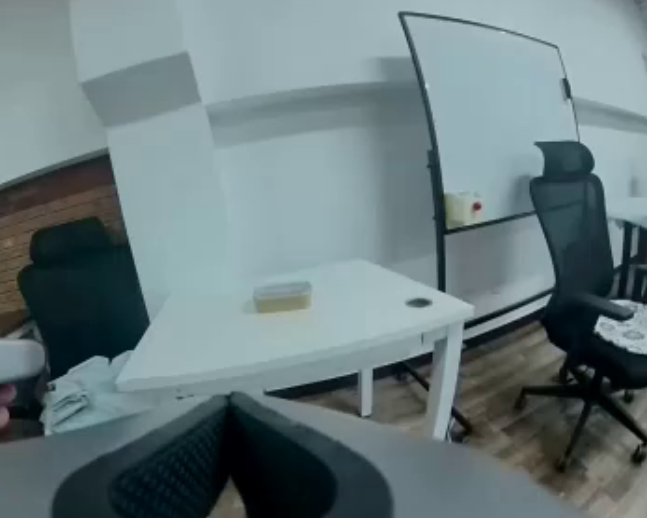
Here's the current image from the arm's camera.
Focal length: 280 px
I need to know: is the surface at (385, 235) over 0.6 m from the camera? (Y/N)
Y
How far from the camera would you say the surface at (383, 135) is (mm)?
1296
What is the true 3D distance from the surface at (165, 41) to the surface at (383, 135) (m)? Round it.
0.99
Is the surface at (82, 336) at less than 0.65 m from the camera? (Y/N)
N
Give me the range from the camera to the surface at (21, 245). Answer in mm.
858
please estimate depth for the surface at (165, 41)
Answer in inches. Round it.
27
